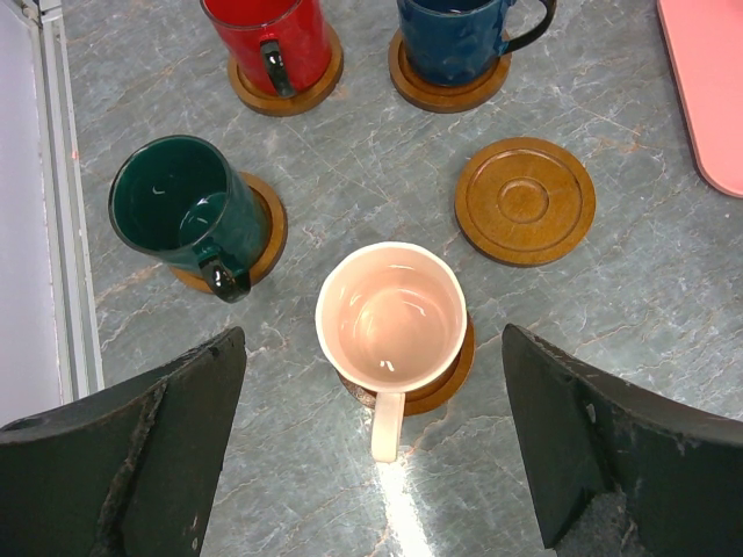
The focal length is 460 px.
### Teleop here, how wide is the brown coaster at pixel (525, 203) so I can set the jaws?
Approximately 10.8 centimetres

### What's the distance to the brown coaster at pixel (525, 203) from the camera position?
Approximately 36.5 centimetres

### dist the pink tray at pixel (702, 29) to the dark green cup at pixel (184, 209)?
Approximately 46.8 centimetres

